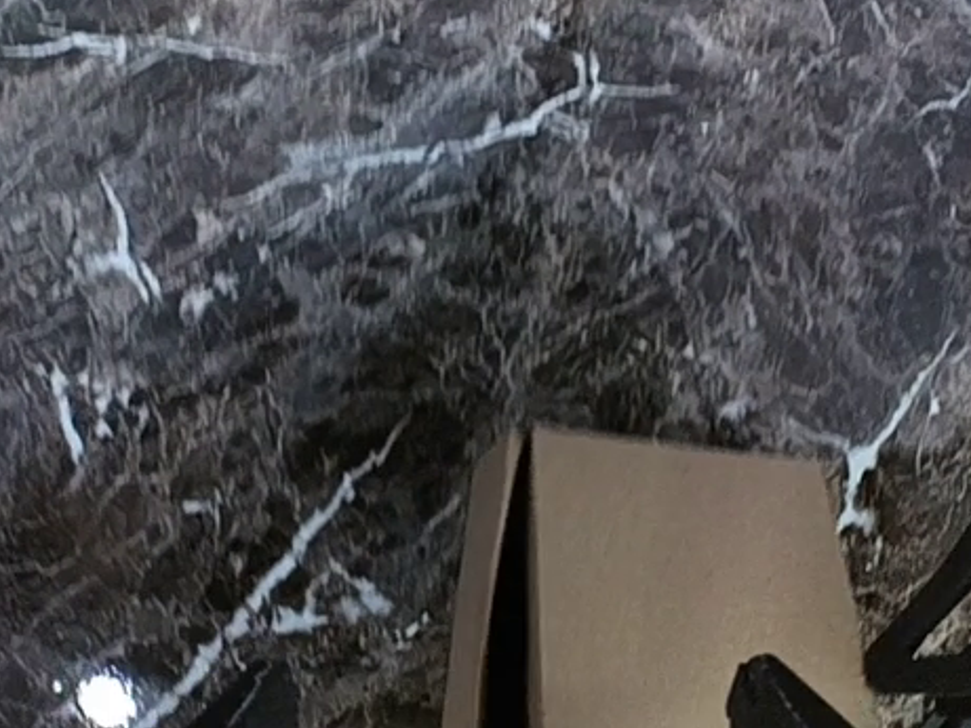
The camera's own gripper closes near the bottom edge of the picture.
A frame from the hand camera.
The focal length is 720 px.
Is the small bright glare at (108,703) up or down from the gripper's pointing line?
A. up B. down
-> B. down
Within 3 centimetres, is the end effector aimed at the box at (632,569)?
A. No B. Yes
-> A. No
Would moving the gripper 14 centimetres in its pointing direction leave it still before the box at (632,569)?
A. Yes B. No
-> B. No
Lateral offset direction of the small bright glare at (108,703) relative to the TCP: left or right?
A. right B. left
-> B. left
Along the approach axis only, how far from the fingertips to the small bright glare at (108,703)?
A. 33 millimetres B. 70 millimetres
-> B. 70 millimetres
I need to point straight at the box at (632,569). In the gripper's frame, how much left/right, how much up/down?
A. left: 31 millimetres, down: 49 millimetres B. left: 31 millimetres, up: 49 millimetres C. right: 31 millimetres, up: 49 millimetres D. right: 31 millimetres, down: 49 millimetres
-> D. right: 31 millimetres, down: 49 millimetres
